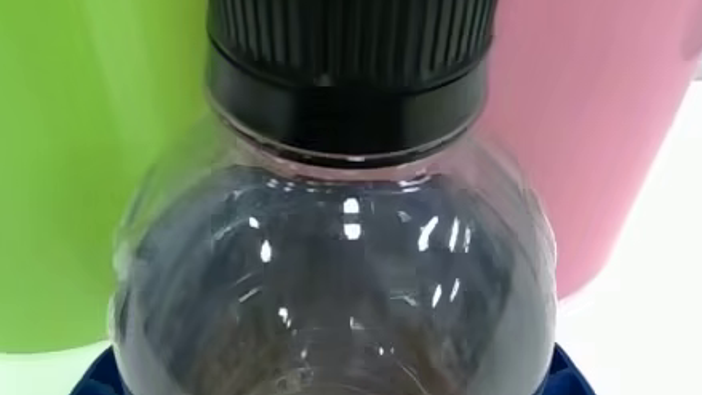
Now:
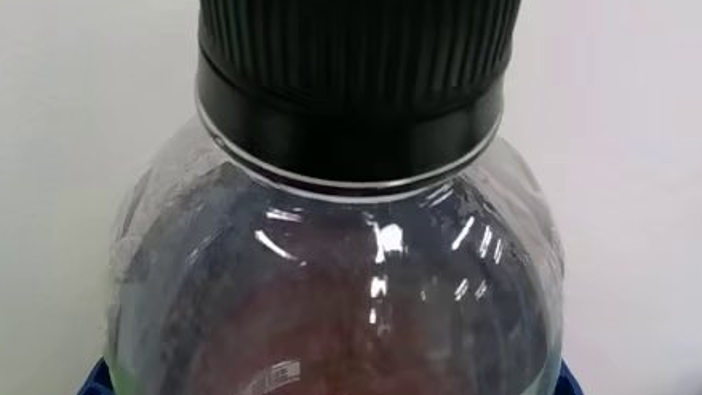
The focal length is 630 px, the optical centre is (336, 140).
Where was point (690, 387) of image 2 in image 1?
out of view
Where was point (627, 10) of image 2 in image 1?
out of view
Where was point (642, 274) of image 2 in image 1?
out of view
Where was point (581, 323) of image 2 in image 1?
out of view
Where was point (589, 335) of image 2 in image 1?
out of view
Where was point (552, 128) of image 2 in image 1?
out of view
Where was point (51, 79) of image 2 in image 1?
out of view
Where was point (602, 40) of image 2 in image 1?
out of view
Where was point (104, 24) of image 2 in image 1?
out of view
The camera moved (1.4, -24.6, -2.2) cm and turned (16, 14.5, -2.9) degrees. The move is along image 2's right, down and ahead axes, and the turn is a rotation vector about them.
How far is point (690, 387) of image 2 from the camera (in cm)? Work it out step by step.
In image 1: out of view, so can't triangulate
Estimated depth ≈ 36.0 cm
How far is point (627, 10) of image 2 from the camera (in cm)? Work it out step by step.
In image 1: out of view, so can't triangulate
Estimated depth ≈ 24.7 cm
